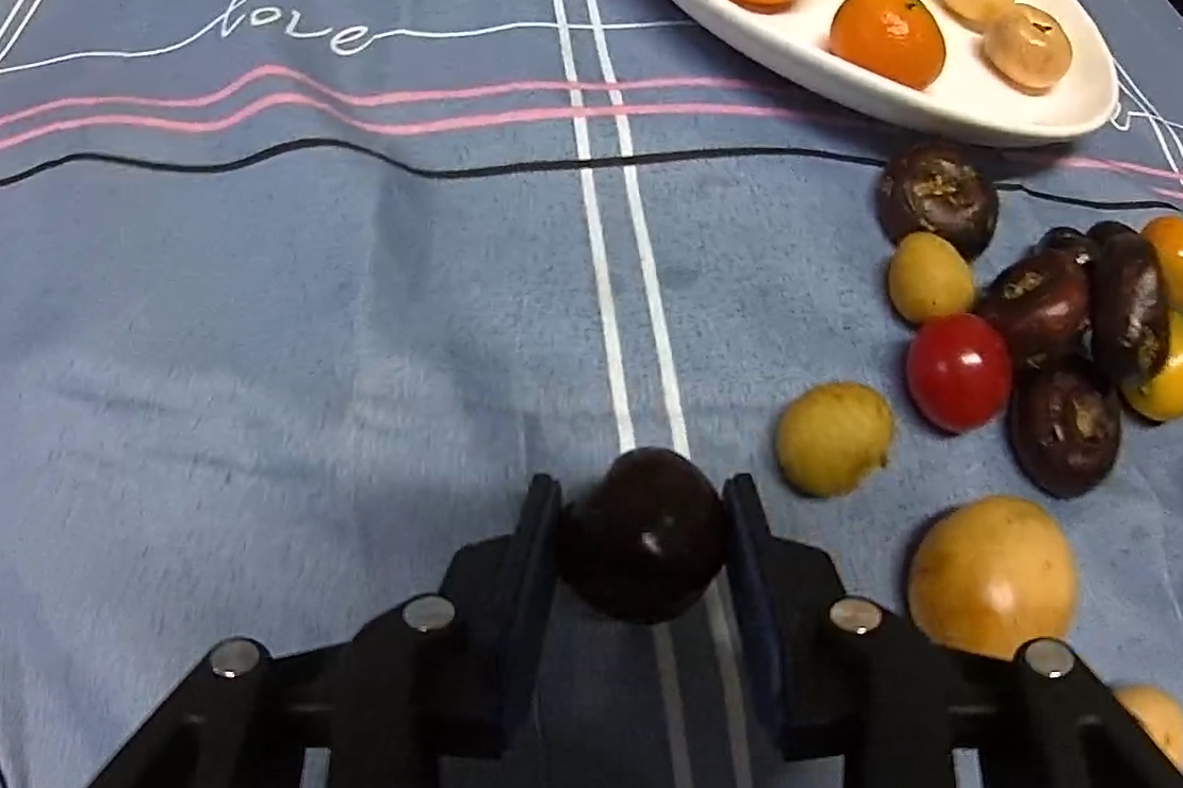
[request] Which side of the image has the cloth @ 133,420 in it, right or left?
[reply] left
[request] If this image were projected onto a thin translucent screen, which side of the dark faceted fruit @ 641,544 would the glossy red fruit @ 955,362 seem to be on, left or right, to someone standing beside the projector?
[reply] right
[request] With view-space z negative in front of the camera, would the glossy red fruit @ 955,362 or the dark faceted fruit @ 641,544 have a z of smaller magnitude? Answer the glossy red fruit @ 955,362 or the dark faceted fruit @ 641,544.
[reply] the dark faceted fruit
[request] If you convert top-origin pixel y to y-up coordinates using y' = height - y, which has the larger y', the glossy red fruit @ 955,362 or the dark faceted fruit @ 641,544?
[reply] the glossy red fruit
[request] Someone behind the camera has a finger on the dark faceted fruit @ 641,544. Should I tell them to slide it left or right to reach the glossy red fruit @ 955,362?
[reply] right
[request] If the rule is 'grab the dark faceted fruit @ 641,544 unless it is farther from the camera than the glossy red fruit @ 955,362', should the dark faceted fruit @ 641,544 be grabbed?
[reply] yes
